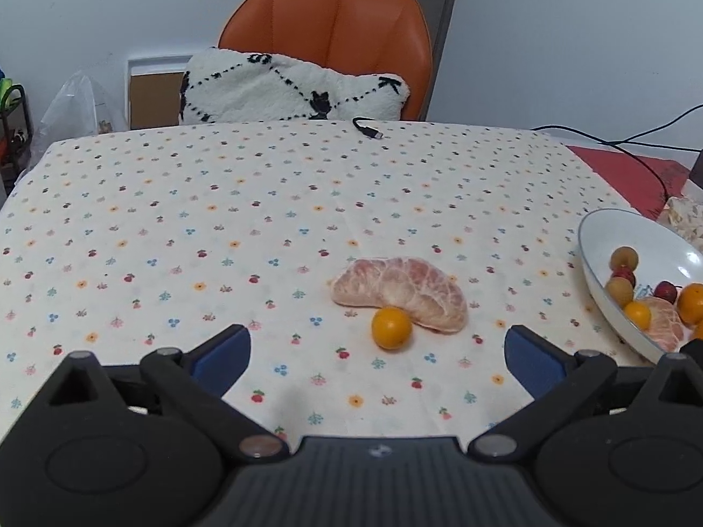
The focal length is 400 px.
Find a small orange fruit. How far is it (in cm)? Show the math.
Pixel: (390, 324)
Edges: (391, 307), (391, 349)
Size in the image = 349 - 307 = 42 px
Real size ≈ 2.5 cm
Depth = focal length * real size / size in the image = 400 * 2.5 / 42 = 23.8 cm
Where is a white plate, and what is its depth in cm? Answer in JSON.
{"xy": [668, 256], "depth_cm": 34.0}
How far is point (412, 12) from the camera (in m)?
0.788
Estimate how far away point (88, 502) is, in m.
0.037
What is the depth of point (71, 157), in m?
0.327
